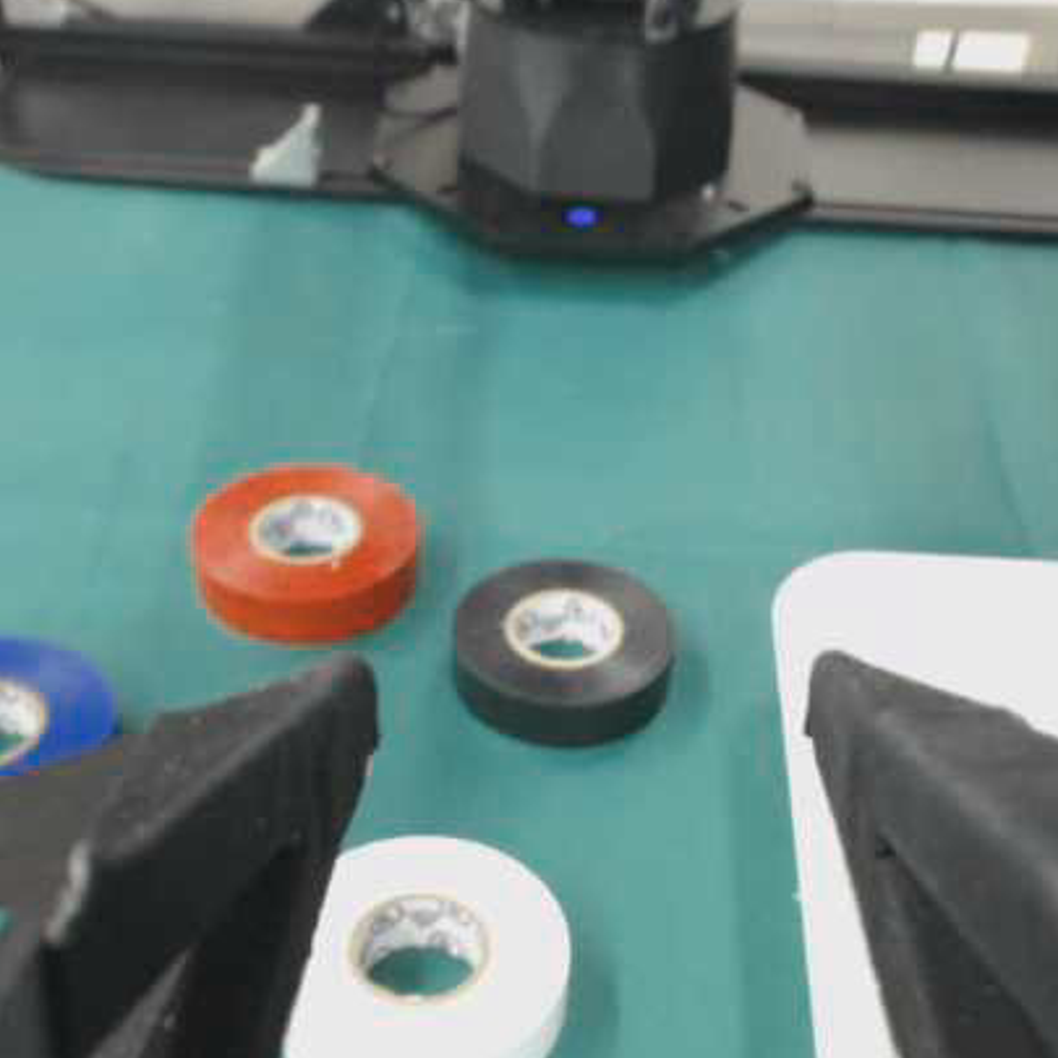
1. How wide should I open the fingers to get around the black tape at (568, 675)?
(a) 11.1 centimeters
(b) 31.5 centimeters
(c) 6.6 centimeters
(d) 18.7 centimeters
c
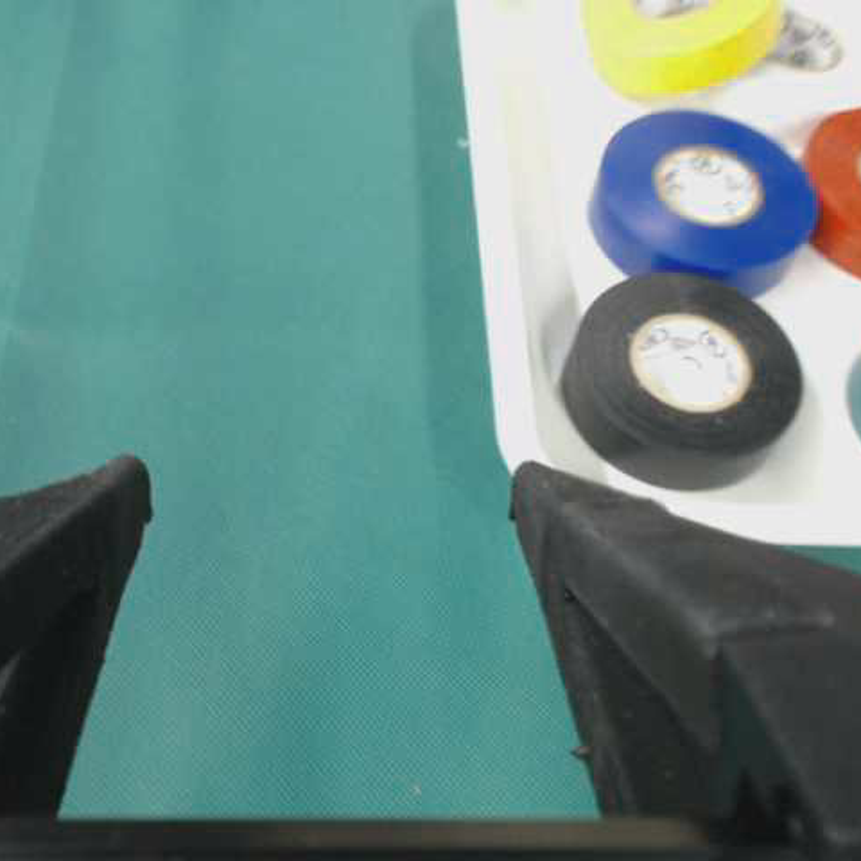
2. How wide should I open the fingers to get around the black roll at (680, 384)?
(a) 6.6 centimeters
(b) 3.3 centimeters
a
